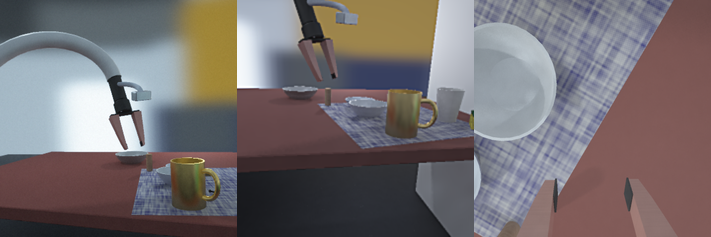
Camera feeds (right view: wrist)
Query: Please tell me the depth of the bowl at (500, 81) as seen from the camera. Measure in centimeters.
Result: 23.0
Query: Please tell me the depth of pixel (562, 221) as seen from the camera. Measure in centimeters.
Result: 25.7
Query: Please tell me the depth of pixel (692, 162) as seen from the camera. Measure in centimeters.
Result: 24.0
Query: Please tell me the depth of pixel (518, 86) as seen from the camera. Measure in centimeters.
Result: 23.0
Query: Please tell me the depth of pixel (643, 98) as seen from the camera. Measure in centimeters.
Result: 23.2
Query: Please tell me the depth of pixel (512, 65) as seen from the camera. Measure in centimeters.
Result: 22.7
